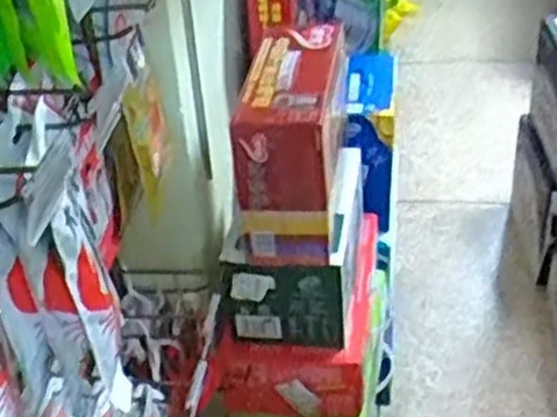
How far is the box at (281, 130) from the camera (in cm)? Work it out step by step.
Edges: (292, 28), (275, 264)
Physical size: about 30.3 cm
Apparent size = sqrt((292 - 275)^2 + (264 - 28)^2) = 237 px
Focal length: about 860 px
Depth = focal length * physical size / apparent size = 860 * 30.3 / 237 = 109.9 cm
